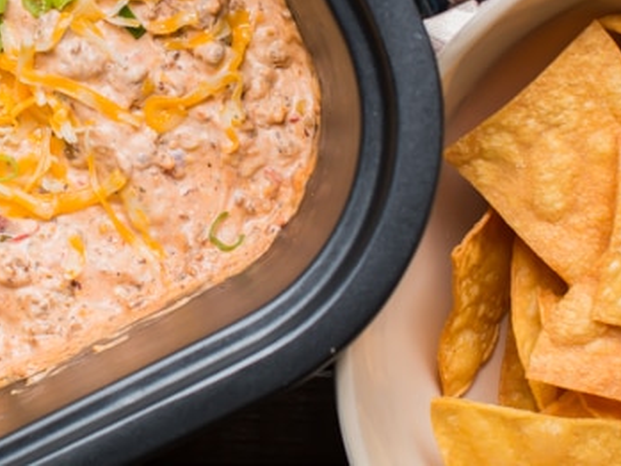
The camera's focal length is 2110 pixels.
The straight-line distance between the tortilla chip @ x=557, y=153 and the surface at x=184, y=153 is 8.8 cm.
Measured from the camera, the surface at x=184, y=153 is 49.7 cm away.
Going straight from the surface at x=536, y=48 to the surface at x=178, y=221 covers 9.7 cm.
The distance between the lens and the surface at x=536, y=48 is 51.0 cm.
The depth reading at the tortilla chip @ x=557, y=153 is 49.6 cm.
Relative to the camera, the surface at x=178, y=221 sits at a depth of 49.8 cm.
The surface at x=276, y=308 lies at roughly 46.5 cm from the camera.
